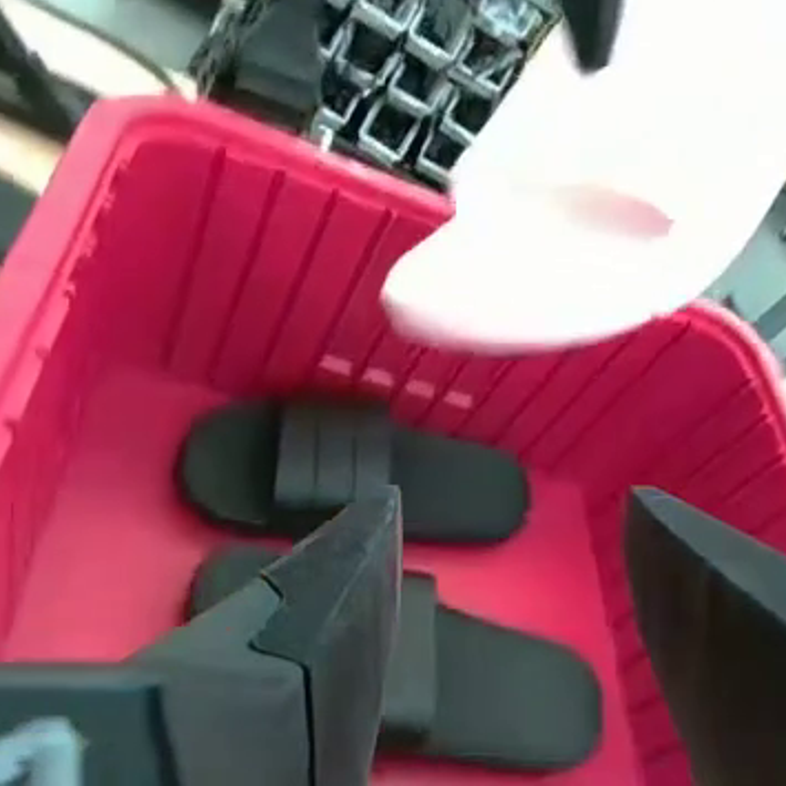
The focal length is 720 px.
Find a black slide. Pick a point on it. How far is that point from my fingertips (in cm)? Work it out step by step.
Where the fingertips would meet: pixel (511, 514), depth ≈ 10.9 cm
Black slide: pixel (284, 461), depth ≈ 45.8 cm
Ahead = object depth − fingertip depth = 45.8 − 10.9 = 34.9 cm
Right of the fingertips ≈ -11.0 cm
Down from the fingertips ≈ 2.6 cm
Total distance = √(ahead² + right² + down²) = √(34.9² + (-11.0)² + 2.6²) = 36.7 cm
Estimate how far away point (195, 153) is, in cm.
38.4
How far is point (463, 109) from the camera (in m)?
2.329
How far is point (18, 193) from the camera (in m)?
0.535
